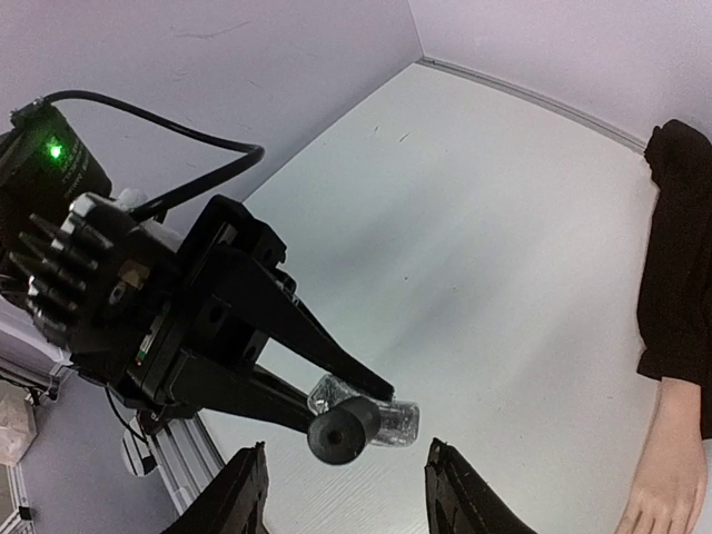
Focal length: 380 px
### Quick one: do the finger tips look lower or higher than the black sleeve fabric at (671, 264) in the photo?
lower

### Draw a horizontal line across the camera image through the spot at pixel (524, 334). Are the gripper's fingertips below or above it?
below

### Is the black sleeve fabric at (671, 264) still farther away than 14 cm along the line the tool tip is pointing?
yes

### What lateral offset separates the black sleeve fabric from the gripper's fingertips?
right by 34.6 cm

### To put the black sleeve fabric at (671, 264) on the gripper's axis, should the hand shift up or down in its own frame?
down

